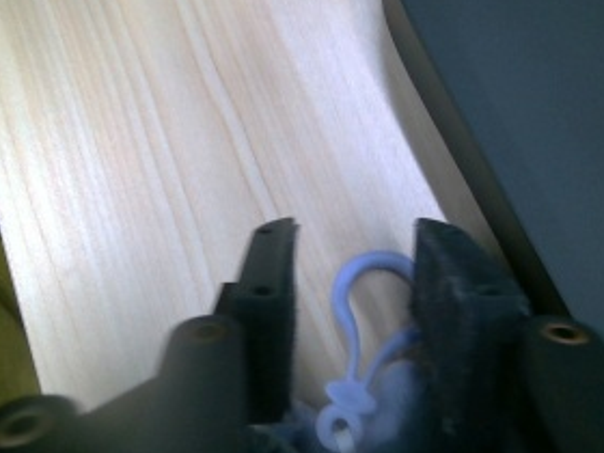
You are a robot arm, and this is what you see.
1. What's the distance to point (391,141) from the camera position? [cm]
~13.3 cm
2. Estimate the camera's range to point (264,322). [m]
~0.076 m
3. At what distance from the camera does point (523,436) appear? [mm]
~61 mm
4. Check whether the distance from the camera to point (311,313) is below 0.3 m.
yes
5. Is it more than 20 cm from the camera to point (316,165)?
no
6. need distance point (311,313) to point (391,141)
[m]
~0.054 m
